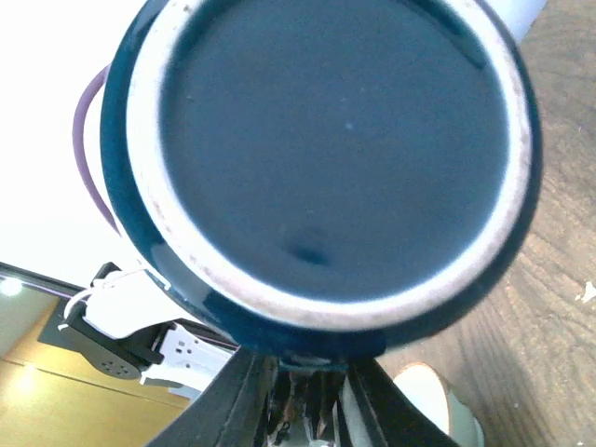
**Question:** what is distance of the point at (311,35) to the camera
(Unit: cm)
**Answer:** It's 7.0 centimetres away.

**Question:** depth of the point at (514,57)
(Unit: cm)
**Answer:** Depth: 7.1 centimetres.

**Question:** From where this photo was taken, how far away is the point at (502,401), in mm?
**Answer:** Its depth is about 332 millimetres.

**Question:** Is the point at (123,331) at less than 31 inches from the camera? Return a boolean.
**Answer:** True

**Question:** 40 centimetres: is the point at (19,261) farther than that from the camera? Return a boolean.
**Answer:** True

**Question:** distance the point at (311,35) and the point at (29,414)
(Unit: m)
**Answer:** The distance is about 3.770 metres.

